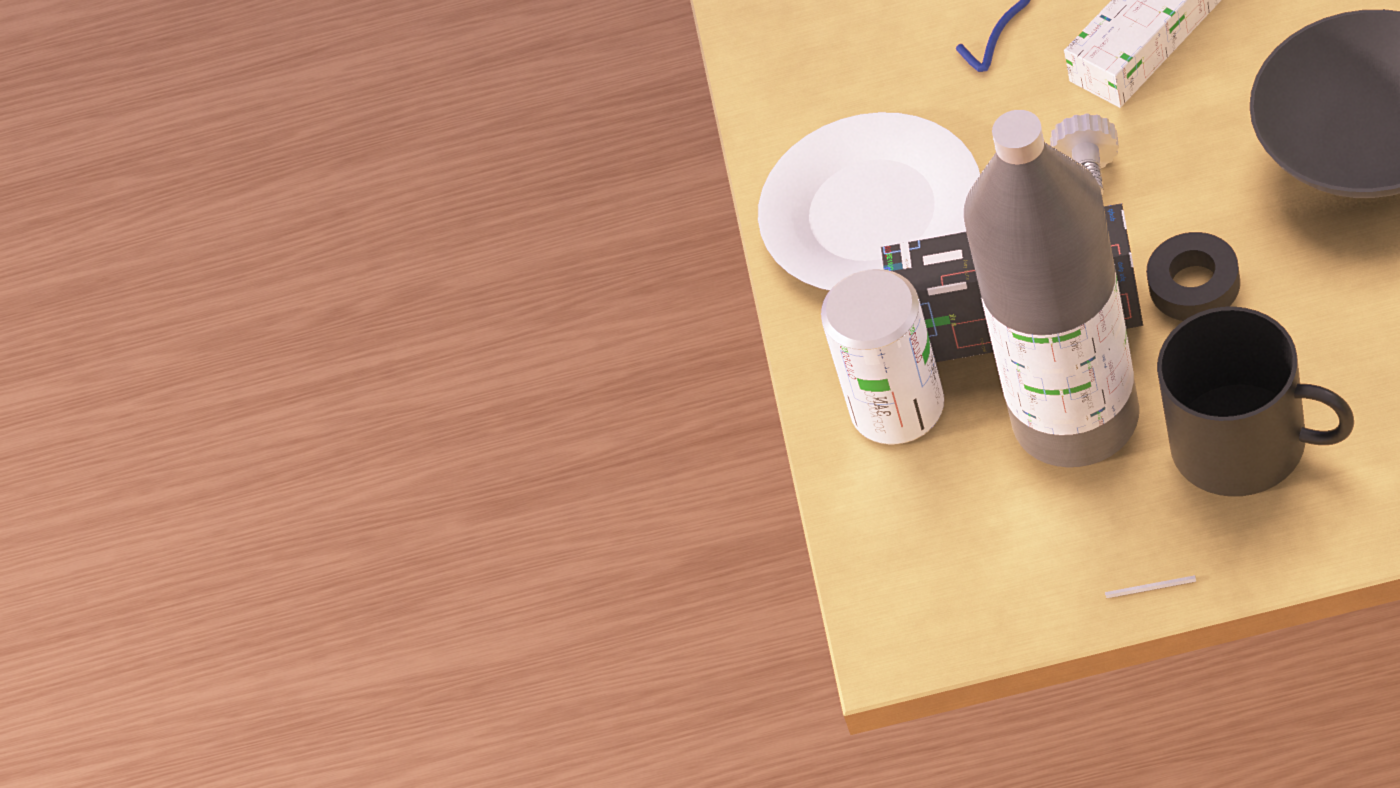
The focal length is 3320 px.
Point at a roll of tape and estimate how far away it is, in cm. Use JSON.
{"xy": [1184, 257], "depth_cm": 231.8}
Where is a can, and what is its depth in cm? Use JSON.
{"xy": [883, 356], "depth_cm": 220.6}
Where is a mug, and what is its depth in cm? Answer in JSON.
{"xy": [1239, 402], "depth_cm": 225.0}
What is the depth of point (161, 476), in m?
3.498
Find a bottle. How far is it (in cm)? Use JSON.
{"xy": [1051, 298], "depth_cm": 209.7}
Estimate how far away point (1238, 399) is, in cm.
225.2
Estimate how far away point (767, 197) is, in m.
2.424
